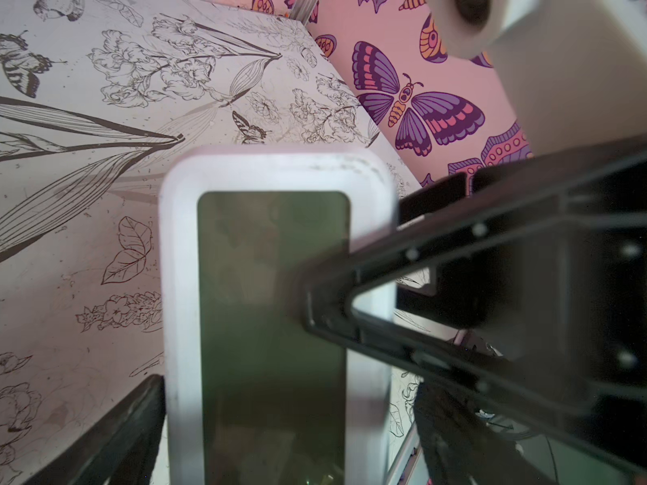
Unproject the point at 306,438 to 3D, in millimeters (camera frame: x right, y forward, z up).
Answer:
(-6, 89, -60)

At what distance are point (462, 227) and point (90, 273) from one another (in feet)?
0.890

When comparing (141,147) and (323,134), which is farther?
(323,134)

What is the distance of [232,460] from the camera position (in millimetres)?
87

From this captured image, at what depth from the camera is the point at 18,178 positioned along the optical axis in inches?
8.09

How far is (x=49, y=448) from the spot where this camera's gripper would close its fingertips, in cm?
19.6

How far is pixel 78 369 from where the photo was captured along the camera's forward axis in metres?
0.183

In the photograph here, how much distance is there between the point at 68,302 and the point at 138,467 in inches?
7.49

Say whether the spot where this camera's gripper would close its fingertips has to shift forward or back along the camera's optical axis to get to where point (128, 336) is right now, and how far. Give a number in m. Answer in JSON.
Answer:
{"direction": "forward", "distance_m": 0.113}

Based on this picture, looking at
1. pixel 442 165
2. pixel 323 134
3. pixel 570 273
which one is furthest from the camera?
pixel 442 165

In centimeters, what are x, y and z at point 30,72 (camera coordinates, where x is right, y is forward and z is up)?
(-30.5, 24.6, 16.6)

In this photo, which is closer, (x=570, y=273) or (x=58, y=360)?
(x=570, y=273)

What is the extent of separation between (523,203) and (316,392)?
75 millimetres

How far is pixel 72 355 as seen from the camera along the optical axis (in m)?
0.184

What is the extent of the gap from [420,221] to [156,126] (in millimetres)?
347

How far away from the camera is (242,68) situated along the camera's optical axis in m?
0.451

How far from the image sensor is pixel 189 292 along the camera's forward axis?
3.10 inches

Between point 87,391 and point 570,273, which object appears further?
point 87,391

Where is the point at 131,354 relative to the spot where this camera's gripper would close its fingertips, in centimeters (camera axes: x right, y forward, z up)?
(-14.5, 11.0, -3.6)

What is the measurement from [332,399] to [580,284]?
7.1 centimetres

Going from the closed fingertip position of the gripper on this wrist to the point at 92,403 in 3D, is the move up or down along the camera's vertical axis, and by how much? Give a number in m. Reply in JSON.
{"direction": "down", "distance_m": 0.061}

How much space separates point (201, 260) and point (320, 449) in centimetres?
6.9

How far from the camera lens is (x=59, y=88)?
0.257 metres

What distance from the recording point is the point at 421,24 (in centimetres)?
56.0

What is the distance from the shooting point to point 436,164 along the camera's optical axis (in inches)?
25.31

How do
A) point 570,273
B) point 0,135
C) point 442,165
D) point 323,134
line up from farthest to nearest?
1. point 442,165
2. point 323,134
3. point 0,135
4. point 570,273

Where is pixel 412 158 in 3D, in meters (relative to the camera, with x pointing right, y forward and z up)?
(0.203, 0.664, 0.185)
